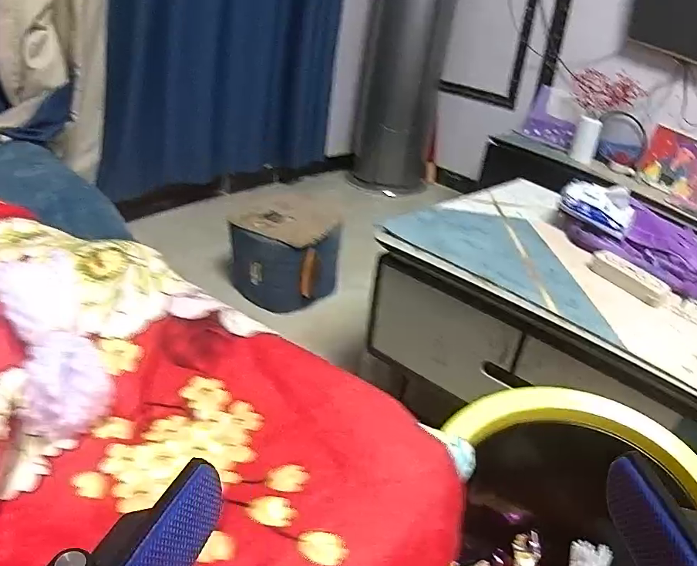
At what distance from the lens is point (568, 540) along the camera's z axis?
0.402 m

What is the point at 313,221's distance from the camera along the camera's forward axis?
135.8 centimetres

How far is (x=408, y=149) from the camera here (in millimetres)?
2322

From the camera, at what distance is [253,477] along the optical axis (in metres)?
0.206

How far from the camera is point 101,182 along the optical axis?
5.469 ft

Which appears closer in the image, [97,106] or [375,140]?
[97,106]

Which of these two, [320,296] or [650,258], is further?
[320,296]

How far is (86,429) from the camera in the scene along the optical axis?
0.710 ft

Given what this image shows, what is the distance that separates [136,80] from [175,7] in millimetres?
308

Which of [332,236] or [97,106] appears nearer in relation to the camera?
[332,236]

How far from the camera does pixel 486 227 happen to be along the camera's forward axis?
93.6cm

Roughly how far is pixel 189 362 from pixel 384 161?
220.1cm

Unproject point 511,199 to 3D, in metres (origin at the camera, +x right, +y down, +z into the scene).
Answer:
(0.402, -0.217, 1.133)

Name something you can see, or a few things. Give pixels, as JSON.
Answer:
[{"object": "red floral blanket", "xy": [223, 463]}]

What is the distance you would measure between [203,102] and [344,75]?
0.816m

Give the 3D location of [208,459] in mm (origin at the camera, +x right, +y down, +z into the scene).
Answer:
(-71, 84, 215)

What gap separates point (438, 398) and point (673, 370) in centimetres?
46.7

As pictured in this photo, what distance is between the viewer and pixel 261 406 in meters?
0.245
